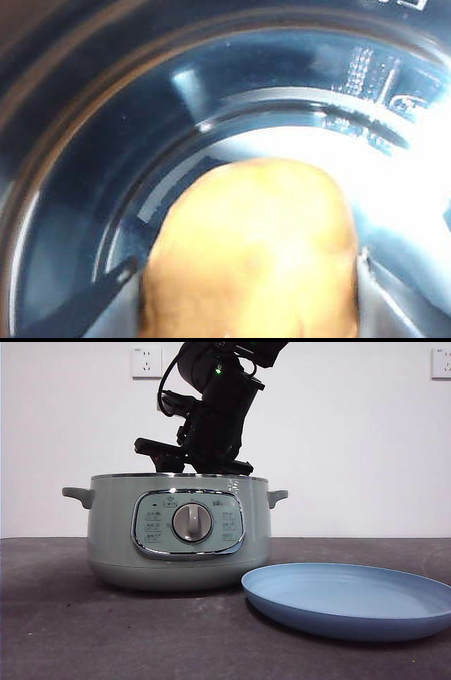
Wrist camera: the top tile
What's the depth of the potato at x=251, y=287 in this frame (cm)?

11.5 centimeters

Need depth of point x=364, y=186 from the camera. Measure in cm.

20.5 centimeters

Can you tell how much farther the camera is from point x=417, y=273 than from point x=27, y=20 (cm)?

4.6 centimeters

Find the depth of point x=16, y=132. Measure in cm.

16.7 centimeters

